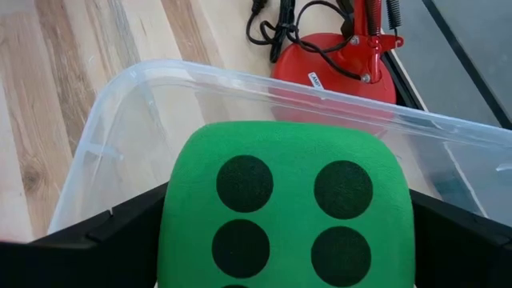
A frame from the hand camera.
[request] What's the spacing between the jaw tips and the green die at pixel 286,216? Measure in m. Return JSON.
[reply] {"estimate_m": 0.040}
